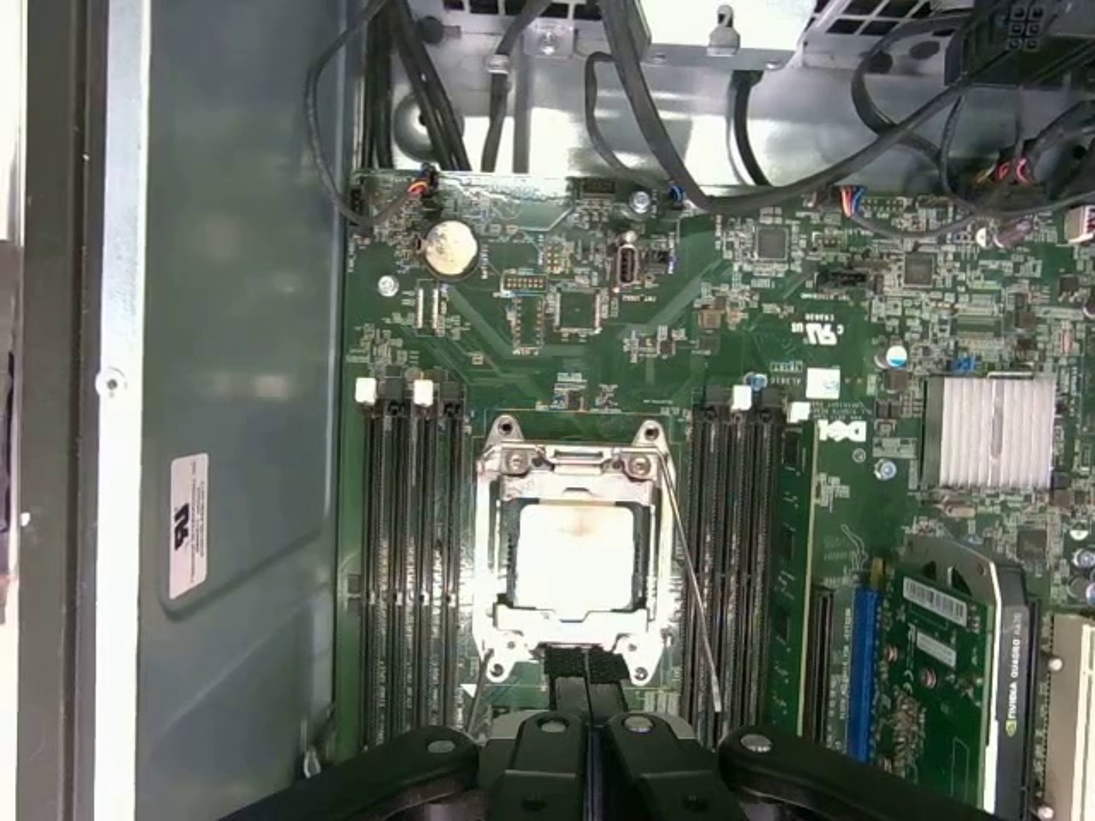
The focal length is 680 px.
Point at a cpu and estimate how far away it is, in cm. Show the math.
Pixel: (582, 558)
Opposite edges: (515, 555), (639, 564)
Apparent size = √((639 − 515)² + (564 − 555)²) = 124 px
Actual size ≈ 4.8 cm
Depth = focal length × actual size ÷ apparent size = 680 × 4.8 ÷ 124 = 26.3 cm
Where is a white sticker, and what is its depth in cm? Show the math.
Pixel: (190, 522)
Opposite edges: (188, 455), (188, 590)
Apparent size = 590 − 455 = 135 px
Actual size ≈ 3.1 cm
Depth = focal length × actual size ÷ apparent size = 680 × 3.1 ÷ 135 = 15.6 cm
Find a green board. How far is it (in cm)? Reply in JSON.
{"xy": [565, 342], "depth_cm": 26.4}
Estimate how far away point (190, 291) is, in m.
0.145
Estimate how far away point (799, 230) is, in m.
0.265
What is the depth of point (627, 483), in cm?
25.9
